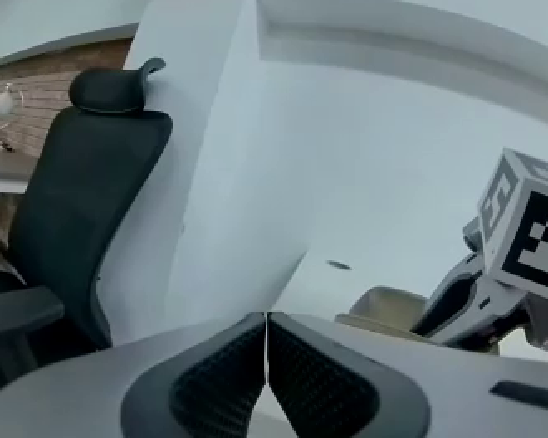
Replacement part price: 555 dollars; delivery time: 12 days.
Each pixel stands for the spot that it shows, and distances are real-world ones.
Query: I want to know how far the spot at x=435, y=170 is from the spot at x=234, y=216.
Result: 62.0 cm or so.
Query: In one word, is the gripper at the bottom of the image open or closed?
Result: Closed
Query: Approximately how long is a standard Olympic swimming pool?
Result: 50 metres.
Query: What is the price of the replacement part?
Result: The price of the replacement part is 555 dollars.
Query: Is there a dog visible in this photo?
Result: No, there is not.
Query: I'd like to know the distance between the spot near x=387, y=307 and the spot at x=52, y=95.
Result: approx 178.6 cm
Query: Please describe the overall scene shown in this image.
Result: The photo shows an indoor space with white walls and a tilted view, with a dark office chair with a headrest on the left and a brick-patterned surface behind it. Two dark, textured gripper fingers extend over a pale surface at the bottom. On the right is a white and black device bearing a cube with black-and-white square markers, near a beige object.
